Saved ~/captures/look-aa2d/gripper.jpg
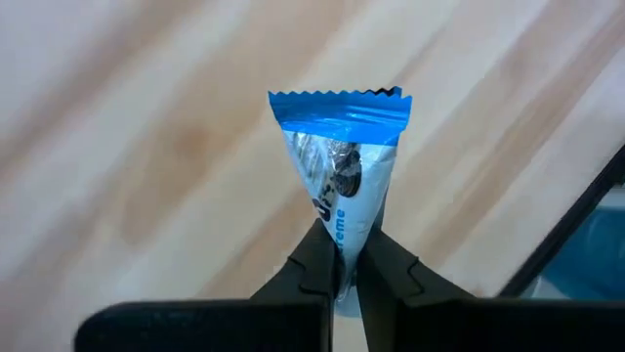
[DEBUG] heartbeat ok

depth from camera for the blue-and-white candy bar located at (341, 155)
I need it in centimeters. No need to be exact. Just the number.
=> 8
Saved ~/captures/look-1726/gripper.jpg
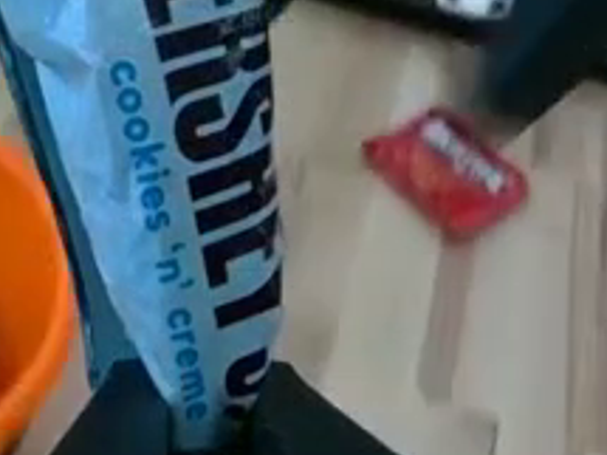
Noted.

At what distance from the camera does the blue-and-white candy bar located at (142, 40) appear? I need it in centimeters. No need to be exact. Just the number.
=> 8
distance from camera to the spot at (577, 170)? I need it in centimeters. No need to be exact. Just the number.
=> 61
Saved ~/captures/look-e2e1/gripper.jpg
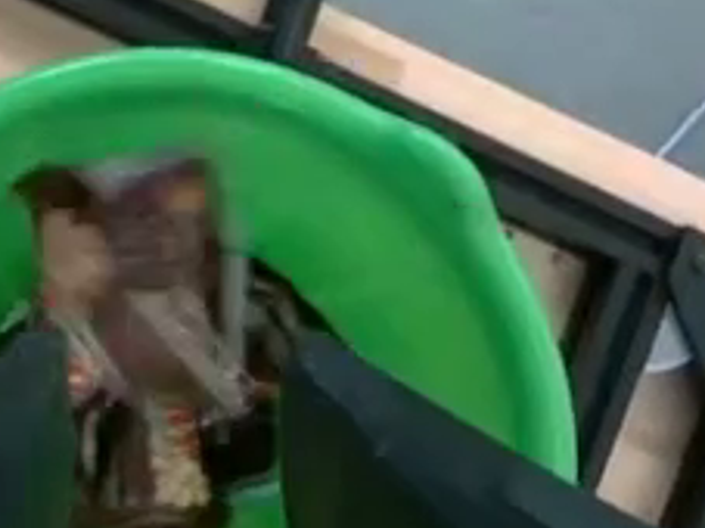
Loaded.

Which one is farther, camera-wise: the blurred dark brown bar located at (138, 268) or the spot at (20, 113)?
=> blurred dark brown bar located at (138, 268)
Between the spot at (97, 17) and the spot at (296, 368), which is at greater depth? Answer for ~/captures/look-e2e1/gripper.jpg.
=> spot at (97, 17)
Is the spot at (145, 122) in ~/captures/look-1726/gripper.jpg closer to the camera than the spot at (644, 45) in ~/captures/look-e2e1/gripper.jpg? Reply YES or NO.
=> YES
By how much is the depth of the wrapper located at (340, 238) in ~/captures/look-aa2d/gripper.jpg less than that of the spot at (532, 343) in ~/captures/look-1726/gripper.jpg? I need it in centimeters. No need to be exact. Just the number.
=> 43
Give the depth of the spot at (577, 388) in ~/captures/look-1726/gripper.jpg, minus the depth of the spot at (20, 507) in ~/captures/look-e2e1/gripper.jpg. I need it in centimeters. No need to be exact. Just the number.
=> 44
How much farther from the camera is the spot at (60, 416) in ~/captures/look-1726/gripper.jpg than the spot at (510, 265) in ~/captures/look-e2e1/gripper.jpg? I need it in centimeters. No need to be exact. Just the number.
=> 20
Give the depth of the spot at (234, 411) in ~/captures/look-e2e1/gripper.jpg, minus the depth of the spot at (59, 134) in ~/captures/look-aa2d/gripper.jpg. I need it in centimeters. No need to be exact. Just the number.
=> 15
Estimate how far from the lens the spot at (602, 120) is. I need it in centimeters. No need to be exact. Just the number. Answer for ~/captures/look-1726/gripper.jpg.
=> 64
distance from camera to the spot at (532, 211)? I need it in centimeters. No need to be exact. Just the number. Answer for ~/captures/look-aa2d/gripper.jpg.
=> 25
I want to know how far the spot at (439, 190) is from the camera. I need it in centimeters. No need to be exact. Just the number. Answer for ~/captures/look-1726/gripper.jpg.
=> 56
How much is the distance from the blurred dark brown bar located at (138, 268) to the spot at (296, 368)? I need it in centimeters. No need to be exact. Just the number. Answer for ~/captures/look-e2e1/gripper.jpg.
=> 19
